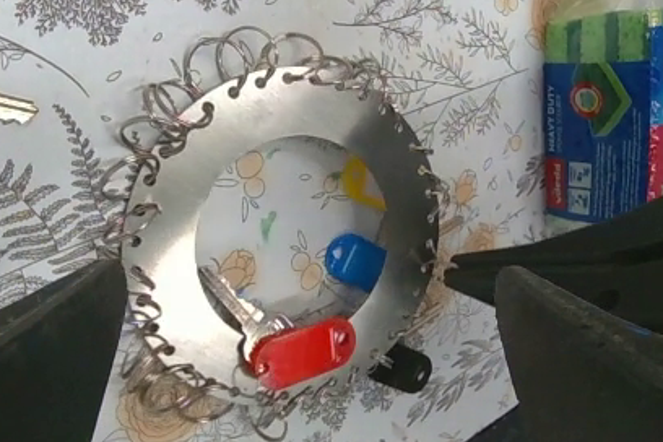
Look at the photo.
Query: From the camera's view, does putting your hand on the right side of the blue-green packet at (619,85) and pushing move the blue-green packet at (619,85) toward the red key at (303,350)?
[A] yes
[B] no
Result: [A] yes
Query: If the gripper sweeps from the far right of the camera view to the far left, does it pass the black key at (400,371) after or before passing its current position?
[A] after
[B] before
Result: [B] before
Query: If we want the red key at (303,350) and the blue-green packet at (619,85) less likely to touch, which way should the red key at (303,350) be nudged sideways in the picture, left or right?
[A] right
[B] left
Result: [B] left
